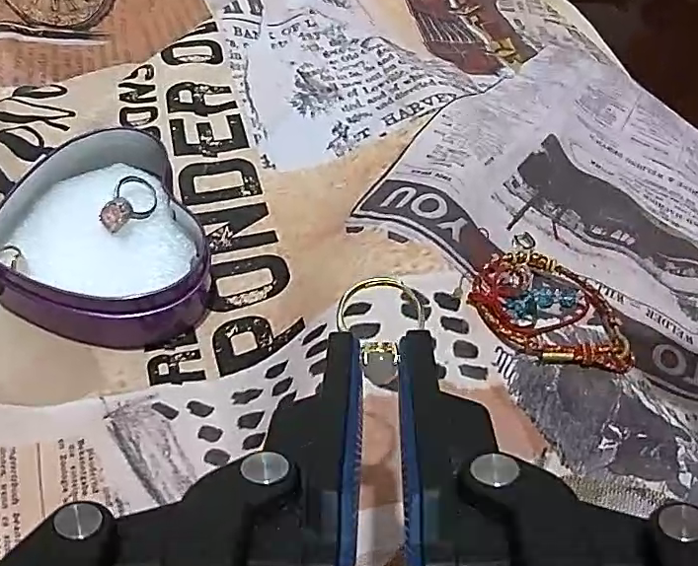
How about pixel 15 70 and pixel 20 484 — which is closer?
pixel 20 484

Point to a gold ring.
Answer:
(377,317)

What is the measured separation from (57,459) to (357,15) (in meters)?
0.39

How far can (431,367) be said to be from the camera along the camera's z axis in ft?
0.37

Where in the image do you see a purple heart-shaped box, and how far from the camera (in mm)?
[96,243], 246 mm

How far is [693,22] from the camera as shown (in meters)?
1.72

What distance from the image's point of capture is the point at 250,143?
0.32 meters

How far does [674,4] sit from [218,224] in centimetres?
214.0

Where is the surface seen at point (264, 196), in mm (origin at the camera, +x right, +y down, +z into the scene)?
(-43, -43, 304)

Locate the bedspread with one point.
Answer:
[581,156]

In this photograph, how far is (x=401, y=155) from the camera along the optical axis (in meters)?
0.30

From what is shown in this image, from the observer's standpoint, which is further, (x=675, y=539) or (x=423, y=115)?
(x=423, y=115)

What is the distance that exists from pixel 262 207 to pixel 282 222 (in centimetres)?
1.5

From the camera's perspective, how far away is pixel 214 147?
12.45 inches

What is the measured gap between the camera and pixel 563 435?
195 mm

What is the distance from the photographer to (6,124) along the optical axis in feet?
1.06

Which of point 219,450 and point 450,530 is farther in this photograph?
point 219,450

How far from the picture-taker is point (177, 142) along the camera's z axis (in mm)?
312

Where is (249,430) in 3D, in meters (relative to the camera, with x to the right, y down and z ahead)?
(-0.037, 0.055, 0.218)

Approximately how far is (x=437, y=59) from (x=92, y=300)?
289 millimetres
